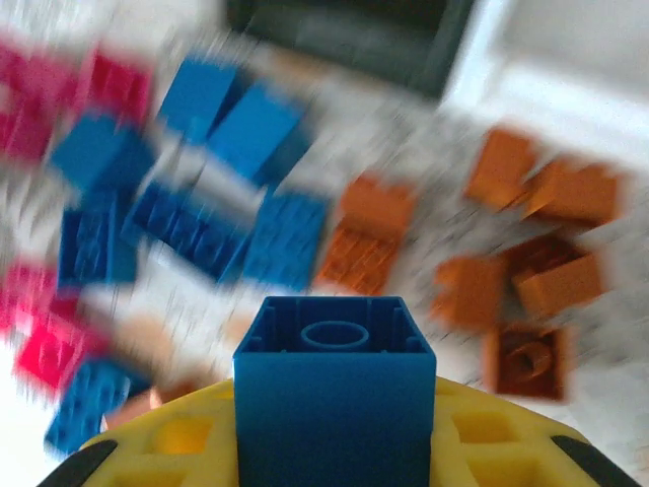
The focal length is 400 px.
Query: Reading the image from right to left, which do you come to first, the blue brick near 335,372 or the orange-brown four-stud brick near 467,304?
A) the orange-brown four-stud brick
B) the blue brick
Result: A)
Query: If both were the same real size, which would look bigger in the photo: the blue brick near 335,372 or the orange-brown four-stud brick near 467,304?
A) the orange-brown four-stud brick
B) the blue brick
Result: B)
